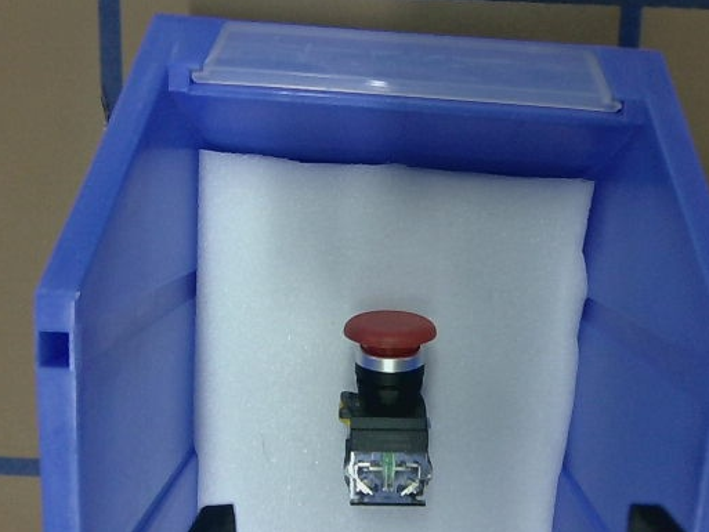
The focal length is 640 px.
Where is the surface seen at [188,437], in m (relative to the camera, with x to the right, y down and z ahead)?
(-0.074, 0.077, 0.289)

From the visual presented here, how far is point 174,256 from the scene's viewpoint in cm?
25.7

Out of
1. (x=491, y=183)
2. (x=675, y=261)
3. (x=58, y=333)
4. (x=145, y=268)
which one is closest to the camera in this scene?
(x=58, y=333)

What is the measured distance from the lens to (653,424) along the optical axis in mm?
209

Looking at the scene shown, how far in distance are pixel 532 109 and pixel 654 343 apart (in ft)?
0.31

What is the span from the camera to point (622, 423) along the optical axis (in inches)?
9.19

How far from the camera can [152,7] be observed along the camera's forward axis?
0.980 feet

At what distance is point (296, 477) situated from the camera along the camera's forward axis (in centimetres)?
29.6

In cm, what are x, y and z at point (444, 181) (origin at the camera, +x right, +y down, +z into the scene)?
(3.9, -3.6, 27.6)

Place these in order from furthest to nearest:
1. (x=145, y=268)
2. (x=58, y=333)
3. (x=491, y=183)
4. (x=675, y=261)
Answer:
(x=491, y=183) > (x=145, y=268) > (x=675, y=261) > (x=58, y=333)

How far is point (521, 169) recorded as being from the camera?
0.897ft

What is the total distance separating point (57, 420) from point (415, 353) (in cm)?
13.2

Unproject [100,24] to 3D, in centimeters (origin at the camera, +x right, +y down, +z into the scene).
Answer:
(-11.5, -11.0, 30.0)

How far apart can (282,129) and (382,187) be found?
49 millimetres

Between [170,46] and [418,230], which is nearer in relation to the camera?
[170,46]

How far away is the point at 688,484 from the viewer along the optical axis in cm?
18.5

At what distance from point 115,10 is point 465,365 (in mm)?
226

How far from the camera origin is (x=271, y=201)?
0.915 ft

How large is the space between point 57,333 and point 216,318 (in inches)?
4.34

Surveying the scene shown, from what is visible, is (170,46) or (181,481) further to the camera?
(181,481)

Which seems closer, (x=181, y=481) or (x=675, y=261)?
(x=675, y=261)

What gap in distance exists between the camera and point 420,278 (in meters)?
0.28

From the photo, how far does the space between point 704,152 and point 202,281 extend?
0.24 metres
